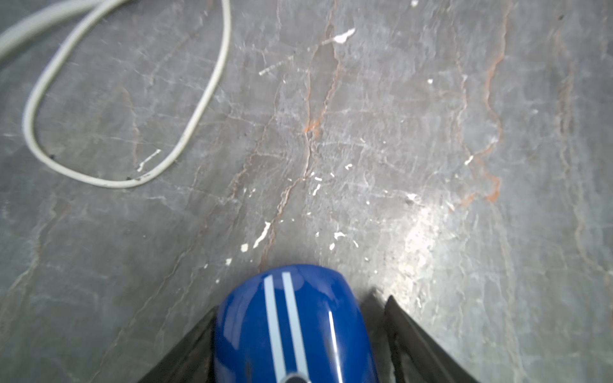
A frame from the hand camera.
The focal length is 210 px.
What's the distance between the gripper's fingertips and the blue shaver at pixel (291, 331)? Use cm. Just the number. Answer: 2.8
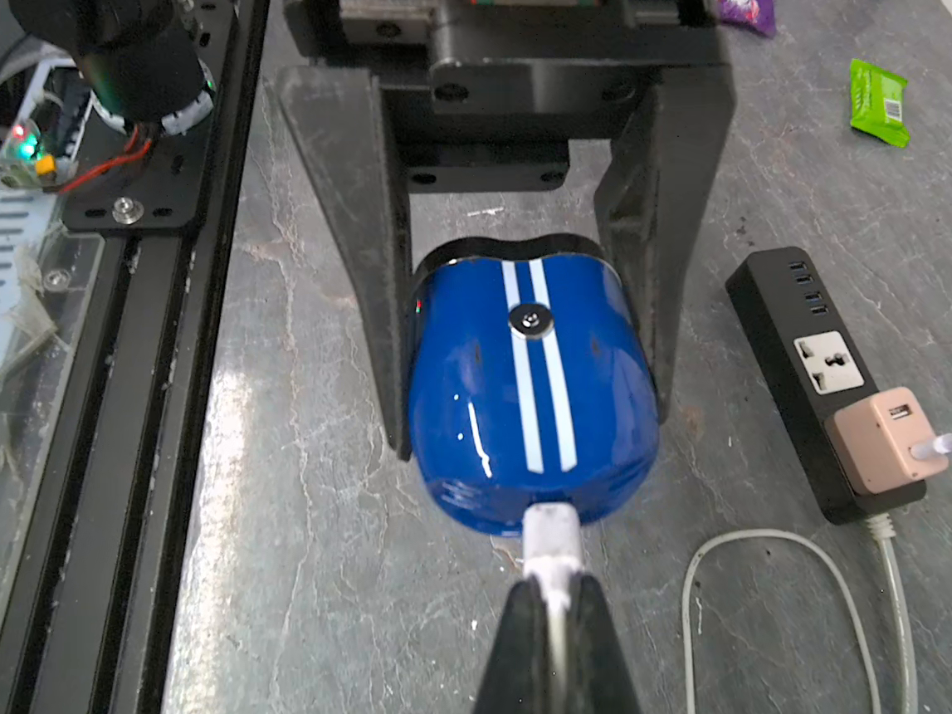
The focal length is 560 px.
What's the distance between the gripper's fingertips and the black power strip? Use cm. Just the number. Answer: 29.0
